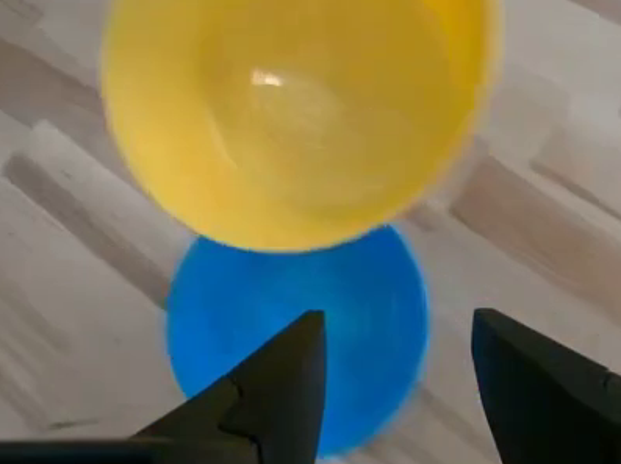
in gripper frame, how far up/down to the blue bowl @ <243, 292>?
down 0.066 m

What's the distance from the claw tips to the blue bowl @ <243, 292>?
0.181 m

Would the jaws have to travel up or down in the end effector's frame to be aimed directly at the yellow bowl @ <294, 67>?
up

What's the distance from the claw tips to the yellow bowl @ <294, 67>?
0.117 m

